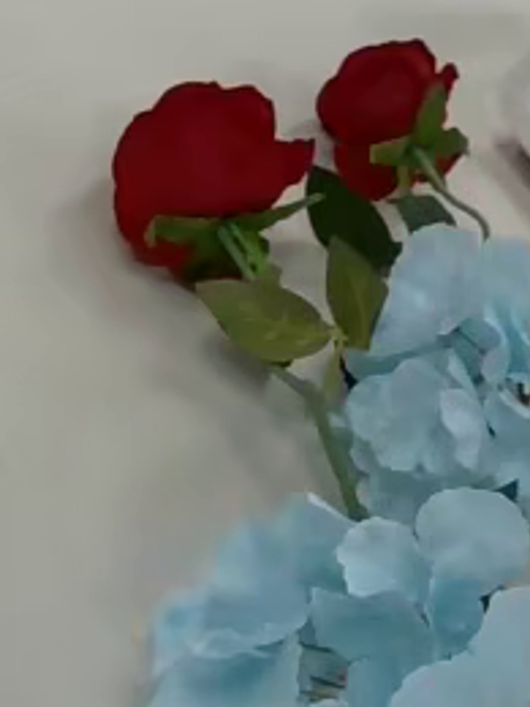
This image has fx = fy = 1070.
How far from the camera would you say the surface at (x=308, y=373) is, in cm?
50.3 centimetres.

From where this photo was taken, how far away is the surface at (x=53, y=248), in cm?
46.2 centimetres.

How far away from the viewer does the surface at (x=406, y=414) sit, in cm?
32.9 centimetres.

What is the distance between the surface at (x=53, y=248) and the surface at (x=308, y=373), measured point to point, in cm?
12.9 centimetres.

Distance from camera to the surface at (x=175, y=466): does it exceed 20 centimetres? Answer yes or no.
Yes.

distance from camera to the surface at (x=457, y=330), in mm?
336 millimetres.

